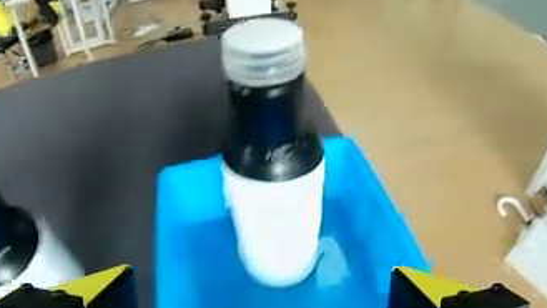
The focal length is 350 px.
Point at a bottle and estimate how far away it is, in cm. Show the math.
Location: (273, 155)
Opposite edges: (223, 153), (322, 152)
Size in the image = sqrt((322 - 223)^2 + (153 - 152)^2) = 99 px
Physical size: about 5.8 cm
Depth = focal length * physical size / size in the image = 350 * 5.8 / 99 = 20.5 cm
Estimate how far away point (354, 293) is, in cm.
26.2
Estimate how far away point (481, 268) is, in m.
1.05
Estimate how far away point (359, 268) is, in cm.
27.8
